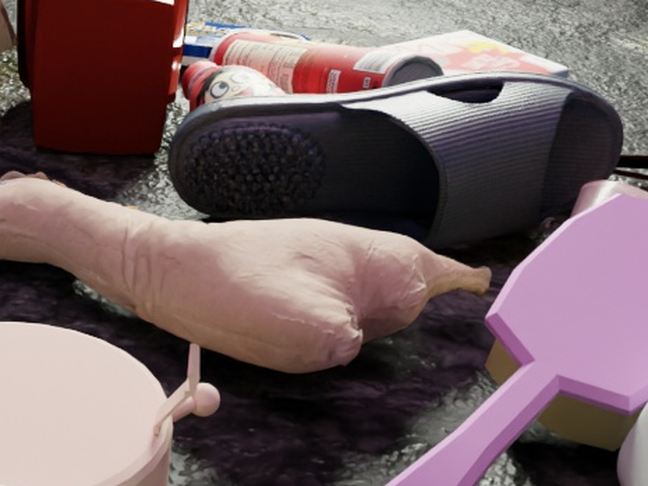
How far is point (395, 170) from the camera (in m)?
0.691
